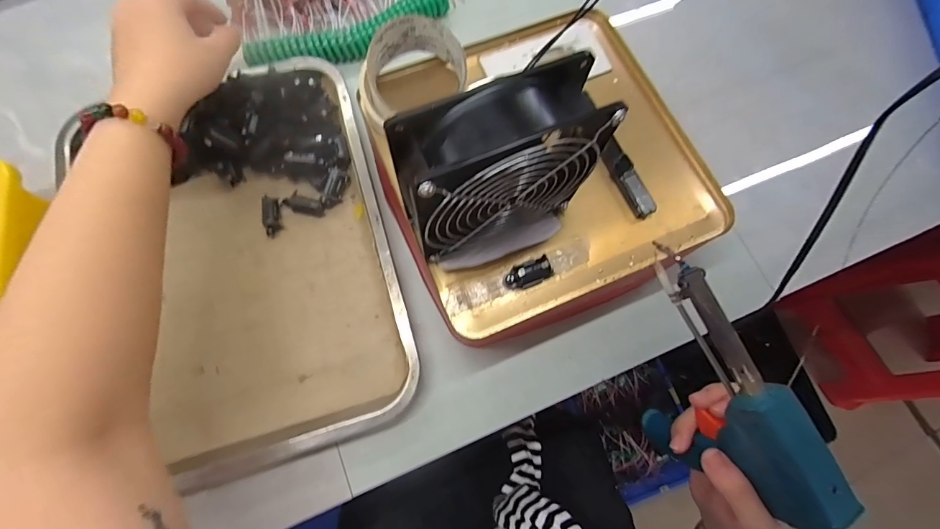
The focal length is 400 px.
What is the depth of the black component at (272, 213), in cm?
35.7
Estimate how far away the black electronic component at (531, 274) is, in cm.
29.0
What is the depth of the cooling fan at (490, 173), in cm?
25.5
